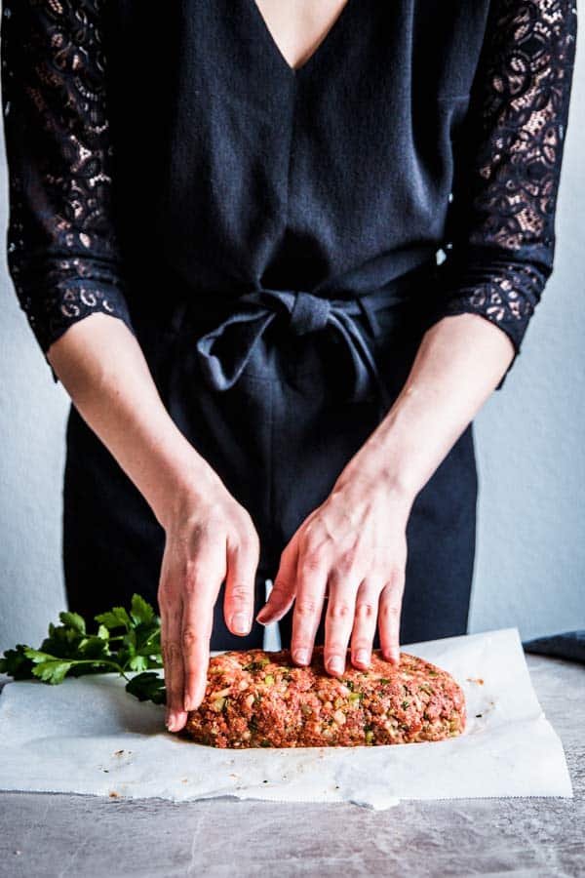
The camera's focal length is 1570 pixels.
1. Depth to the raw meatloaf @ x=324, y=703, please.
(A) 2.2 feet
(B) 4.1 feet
B
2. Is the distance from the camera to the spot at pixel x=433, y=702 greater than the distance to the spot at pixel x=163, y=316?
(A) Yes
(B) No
B
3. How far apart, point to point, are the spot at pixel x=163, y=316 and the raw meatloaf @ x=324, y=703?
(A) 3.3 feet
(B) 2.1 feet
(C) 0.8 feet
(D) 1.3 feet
D
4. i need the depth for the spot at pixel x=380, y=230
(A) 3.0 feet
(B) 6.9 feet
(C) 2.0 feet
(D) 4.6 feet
D
